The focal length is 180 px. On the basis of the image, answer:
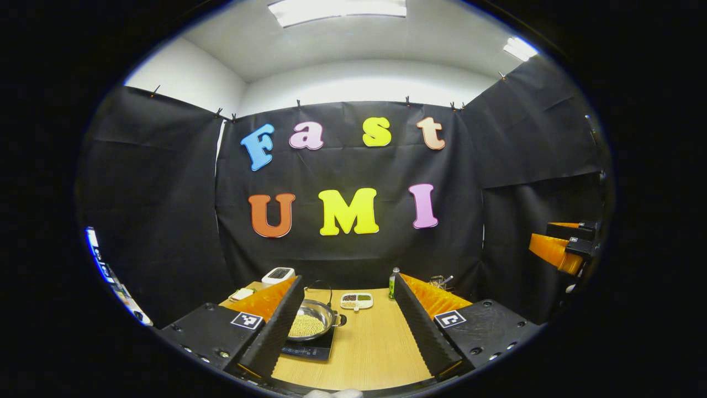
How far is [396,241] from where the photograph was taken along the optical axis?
97.1cm

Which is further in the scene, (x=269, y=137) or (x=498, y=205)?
(x=269, y=137)

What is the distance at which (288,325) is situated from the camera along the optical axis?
8.1 cm

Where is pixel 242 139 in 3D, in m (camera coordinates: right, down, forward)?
(-0.764, -0.496, 0.984)

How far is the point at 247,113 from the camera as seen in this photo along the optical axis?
106.7 cm

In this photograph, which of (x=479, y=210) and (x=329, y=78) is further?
(x=329, y=78)

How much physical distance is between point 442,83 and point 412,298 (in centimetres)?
183.9

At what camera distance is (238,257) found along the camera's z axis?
36.17 inches

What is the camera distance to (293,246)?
0.96 metres

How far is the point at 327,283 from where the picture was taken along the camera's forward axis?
37.21 inches

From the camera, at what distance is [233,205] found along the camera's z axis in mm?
943

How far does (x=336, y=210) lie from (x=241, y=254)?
27.48 inches

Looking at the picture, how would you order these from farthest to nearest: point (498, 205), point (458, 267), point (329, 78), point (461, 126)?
1. point (329, 78)
2. point (461, 126)
3. point (458, 267)
4. point (498, 205)

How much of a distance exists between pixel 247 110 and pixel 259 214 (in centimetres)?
114.7

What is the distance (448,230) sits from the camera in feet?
3.11

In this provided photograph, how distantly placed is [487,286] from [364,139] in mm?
1337

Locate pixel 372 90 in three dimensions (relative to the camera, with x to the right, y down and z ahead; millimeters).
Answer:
(164, -1037, 1174)

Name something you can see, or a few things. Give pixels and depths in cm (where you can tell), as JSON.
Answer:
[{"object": "induction cooktop", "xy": [309, 349]}, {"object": "pot", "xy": [307, 320]}, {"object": "divided white tray", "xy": [356, 301], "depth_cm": 69.9}]
